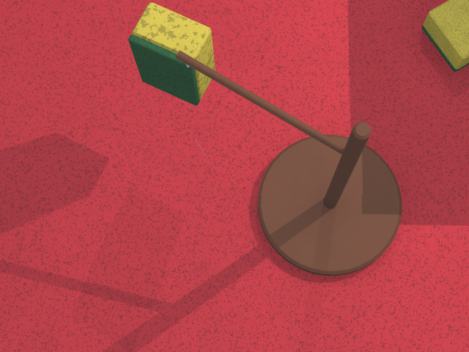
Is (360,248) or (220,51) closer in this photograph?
(360,248)

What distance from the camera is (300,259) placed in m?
0.75

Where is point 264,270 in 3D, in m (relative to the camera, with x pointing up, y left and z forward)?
(-0.091, -0.029, 0.765)

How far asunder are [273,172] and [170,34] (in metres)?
0.21

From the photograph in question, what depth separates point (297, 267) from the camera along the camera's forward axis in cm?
76.0

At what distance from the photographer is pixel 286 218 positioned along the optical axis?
76.4 centimetres

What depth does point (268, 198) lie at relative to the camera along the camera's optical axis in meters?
0.77

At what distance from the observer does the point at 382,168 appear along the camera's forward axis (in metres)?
0.78

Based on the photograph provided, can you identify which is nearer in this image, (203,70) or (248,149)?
(203,70)

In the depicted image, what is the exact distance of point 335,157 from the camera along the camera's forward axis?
780 millimetres

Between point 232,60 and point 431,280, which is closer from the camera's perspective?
point 431,280

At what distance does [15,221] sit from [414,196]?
0.39 meters

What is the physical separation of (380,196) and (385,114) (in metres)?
0.09

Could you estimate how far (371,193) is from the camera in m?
0.77

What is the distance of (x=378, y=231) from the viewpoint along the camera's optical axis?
760 mm

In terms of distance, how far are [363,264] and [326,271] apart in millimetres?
36

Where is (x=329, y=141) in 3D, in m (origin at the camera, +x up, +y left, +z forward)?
(0.026, -0.073, 0.611)
